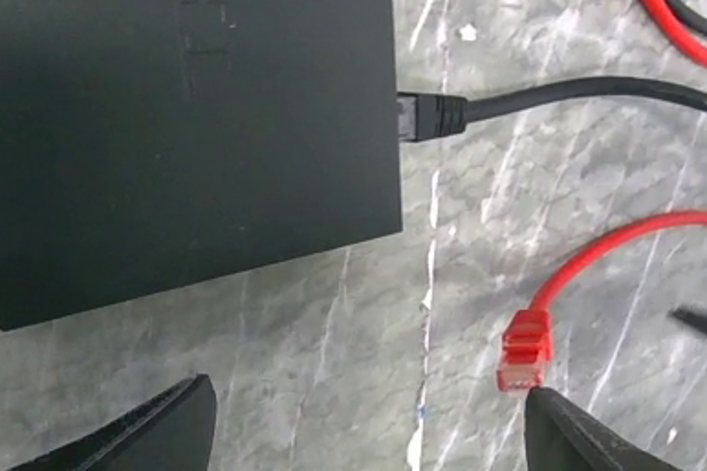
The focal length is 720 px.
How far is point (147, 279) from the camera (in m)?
0.153
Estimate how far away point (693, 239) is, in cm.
33.0
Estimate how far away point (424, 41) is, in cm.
20.9
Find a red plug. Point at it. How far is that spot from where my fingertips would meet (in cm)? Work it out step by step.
Where the fingertips would meet: pixel (366, 399), depth ≈ 14.9 cm
Red plug: pixel (530, 332), depth ≈ 21.0 cm
Forward = object depth − fingertip depth = 21.0 − 14.9 = 6.1 cm
Right of the fingertips ≈ 4.5 cm
Down from the fingertips ≈ -1.2 cm
Straight-line distance = √(forward² + right² + down²) = √(6.1² + 4.5² + (-1.2)²) = 7.7 cm
